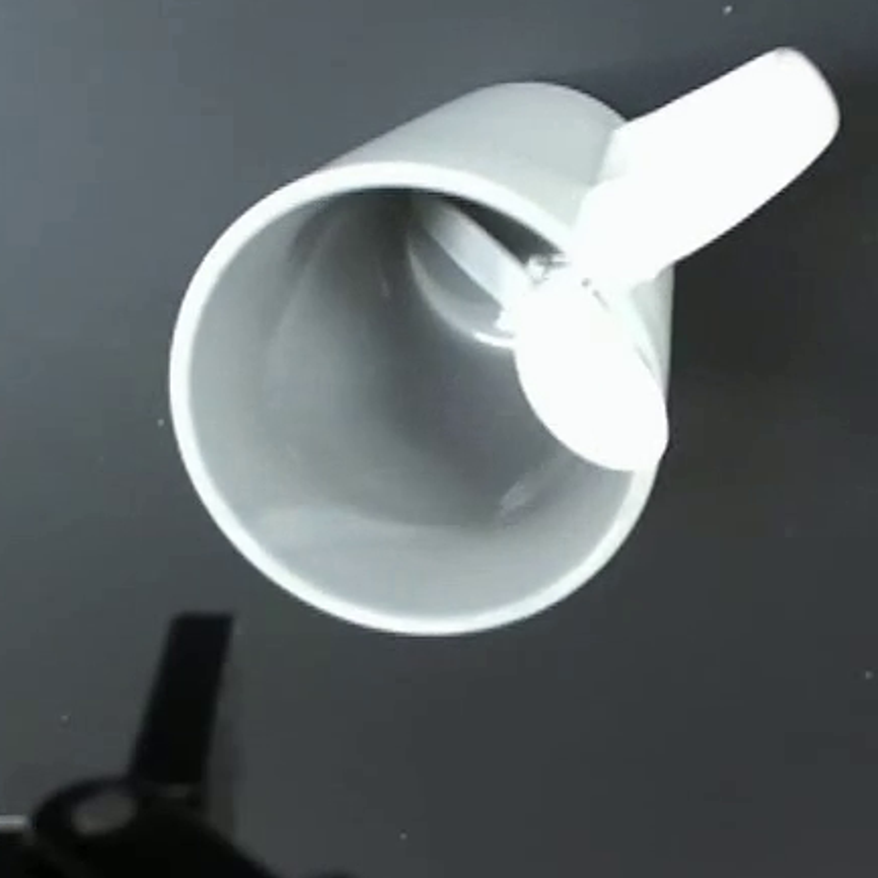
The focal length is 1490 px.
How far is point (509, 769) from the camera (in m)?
0.432
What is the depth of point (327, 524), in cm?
28.6
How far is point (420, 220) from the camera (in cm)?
36.4
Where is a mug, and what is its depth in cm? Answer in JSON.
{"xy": [420, 329], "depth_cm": 36.7}
